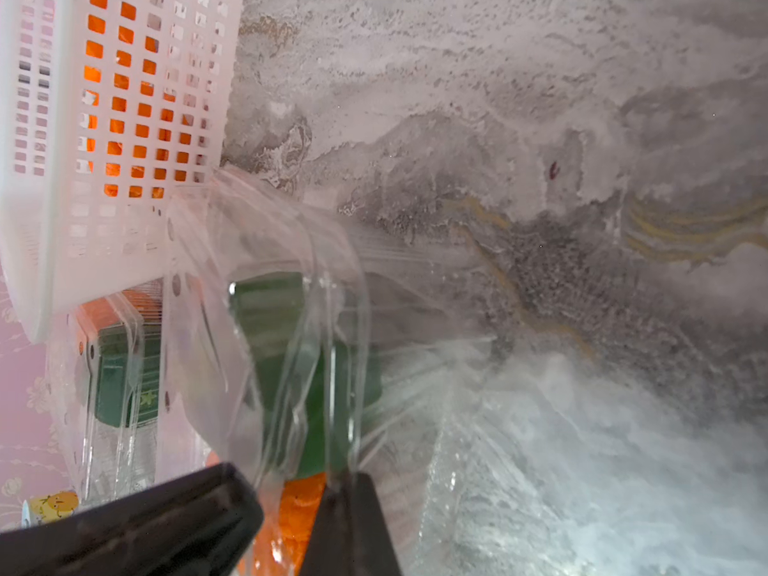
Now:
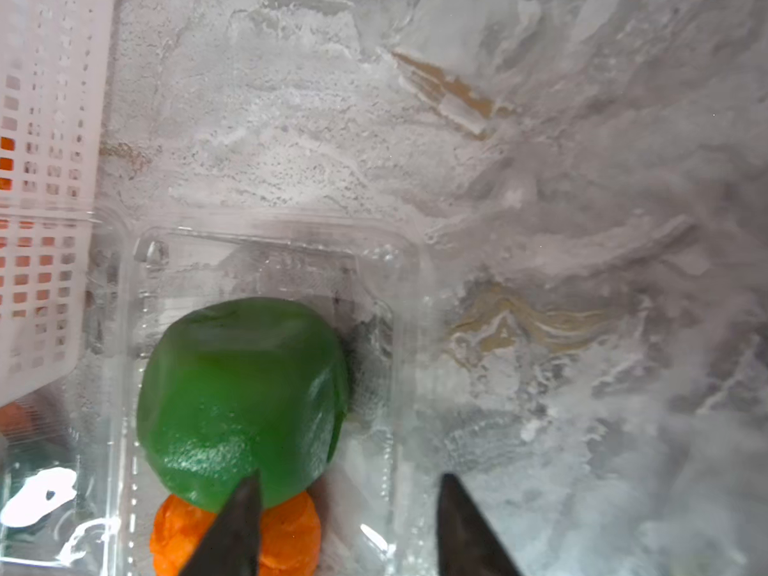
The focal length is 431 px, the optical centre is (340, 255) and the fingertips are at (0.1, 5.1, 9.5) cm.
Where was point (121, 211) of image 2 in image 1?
[259, 94]
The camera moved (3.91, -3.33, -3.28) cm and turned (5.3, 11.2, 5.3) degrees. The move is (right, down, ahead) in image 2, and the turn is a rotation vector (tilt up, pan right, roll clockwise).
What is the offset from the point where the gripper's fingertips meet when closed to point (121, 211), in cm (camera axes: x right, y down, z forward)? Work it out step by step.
Same point in image 1: (259, 94)
Lens distortion: small, but non-square pixels can throw off triangulation
Estimated depth: about 28.9 cm
Right of the camera: about -14.7 cm
Down from the camera: about -2.8 cm
Offset = (right, down, depth) - fingertips = (-14.7, -2.8, 28.9) - (0.1, 5.1, 9.5) = (-14.8, -7.9, 19.4) cm
Between the fingers? no
